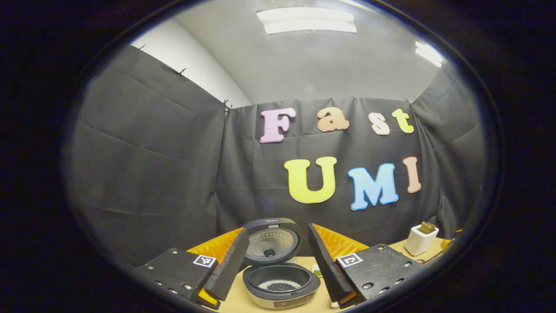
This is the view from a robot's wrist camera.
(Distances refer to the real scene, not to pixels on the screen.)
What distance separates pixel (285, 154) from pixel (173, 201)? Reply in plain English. The segment joining pixel (285, 154) and pixel (173, 201) has a length of 85.8 cm.
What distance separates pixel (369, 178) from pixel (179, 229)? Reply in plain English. The segment joining pixel (369, 178) and pixel (179, 229) has a length of 130.6 cm.
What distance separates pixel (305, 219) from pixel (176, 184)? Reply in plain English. The segment joining pixel (305, 219) and pixel (176, 184) has a length of 86.5 cm.
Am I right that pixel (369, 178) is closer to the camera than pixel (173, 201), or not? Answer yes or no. no
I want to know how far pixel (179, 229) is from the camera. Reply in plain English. The z-distance from the camera to pixel (179, 229) is 58.6 cm.
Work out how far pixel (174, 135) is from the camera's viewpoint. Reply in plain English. The range from the camera to pixel (174, 135) is 73.6 cm.
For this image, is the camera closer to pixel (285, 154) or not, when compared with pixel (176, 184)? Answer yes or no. no
